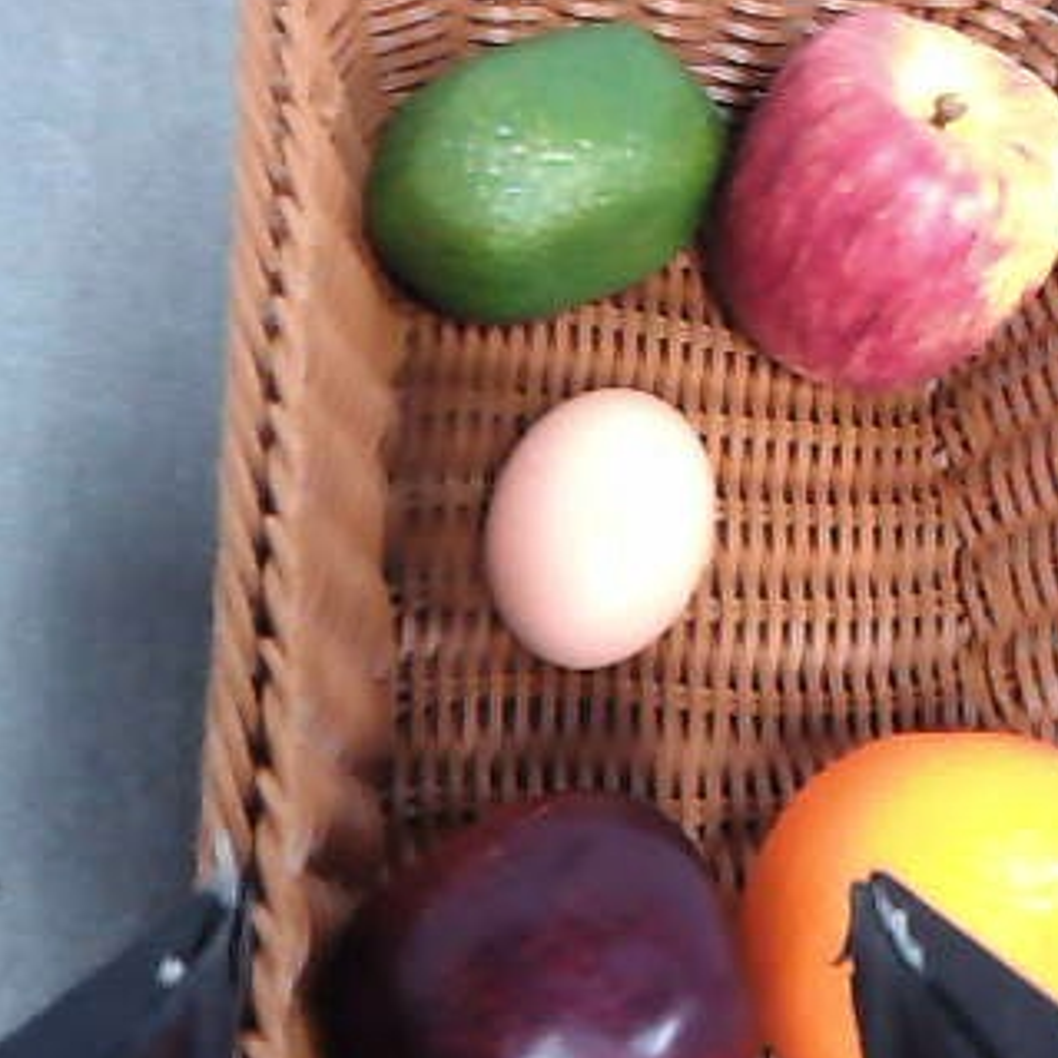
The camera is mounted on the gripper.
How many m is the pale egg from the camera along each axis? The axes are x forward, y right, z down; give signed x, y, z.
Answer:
[0.282, 0.006, -0.007]
